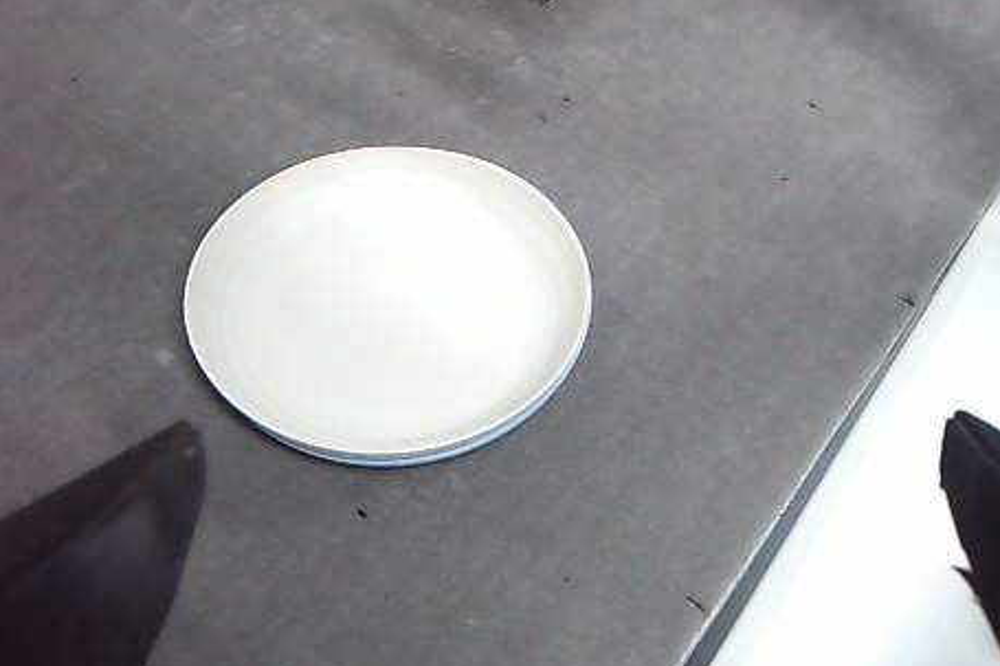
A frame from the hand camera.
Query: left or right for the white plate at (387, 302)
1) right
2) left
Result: 2) left
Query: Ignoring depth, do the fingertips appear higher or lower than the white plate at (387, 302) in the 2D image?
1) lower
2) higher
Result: 1) lower
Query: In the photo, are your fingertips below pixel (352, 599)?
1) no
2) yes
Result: 1) no
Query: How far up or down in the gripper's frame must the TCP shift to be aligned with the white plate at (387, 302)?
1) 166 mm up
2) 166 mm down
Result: 2) 166 mm down
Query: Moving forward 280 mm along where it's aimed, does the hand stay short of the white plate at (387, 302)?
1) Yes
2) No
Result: 1) Yes
